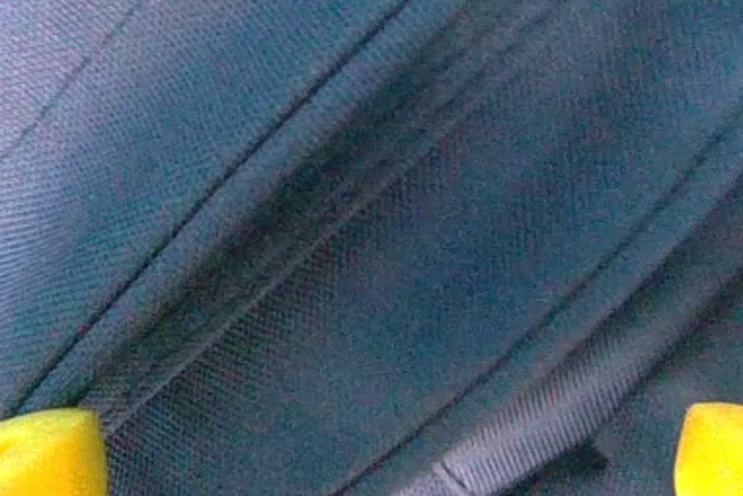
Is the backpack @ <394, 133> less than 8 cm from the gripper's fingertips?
Yes.

